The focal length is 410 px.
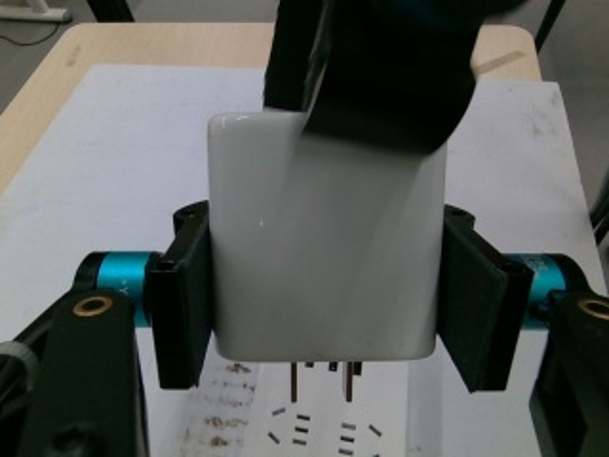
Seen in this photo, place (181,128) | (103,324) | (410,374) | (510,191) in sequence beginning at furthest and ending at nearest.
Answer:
(181,128) → (510,191) → (410,374) → (103,324)

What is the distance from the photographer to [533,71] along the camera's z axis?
436 mm

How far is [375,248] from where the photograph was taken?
90 millimetres

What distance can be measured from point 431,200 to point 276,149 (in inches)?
1.34

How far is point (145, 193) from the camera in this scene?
36.2cm

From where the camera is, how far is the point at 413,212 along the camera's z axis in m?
0.088

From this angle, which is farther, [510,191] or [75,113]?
[75,113]

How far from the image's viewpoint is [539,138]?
0.370 m

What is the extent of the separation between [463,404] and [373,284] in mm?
208

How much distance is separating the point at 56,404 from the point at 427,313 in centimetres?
7.4

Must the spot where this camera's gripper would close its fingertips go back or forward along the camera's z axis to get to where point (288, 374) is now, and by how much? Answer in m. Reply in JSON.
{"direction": "forward", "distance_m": 0.130}

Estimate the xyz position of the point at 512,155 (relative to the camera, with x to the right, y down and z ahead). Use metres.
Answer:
(0.177, -0.063, 0.361)

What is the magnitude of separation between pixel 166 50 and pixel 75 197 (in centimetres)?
23.8

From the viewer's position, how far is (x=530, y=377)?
0.265 metres

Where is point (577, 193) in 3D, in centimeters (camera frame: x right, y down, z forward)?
(21.5, -2.8, 33.7)

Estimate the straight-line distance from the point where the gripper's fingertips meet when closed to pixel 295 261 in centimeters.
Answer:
2.5

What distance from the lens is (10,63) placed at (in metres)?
1.697

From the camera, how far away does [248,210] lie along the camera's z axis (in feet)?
0.283

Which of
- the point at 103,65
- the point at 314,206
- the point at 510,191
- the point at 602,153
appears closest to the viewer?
the point at 314,206

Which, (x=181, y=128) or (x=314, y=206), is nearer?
(x=314, y=206)

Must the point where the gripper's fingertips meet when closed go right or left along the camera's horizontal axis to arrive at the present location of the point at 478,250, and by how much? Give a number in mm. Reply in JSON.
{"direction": "right", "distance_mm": 30}

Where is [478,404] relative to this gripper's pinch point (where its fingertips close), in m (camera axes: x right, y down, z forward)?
(0.103, 0.100, 0.143)

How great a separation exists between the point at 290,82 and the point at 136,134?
0.315 metres

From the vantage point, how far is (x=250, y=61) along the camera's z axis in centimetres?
47.3

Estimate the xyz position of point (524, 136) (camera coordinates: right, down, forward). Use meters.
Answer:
(0.192, -0.081, 0.372)

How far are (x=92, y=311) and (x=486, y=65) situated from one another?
474 millimetres

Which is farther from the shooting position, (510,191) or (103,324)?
(510,191)
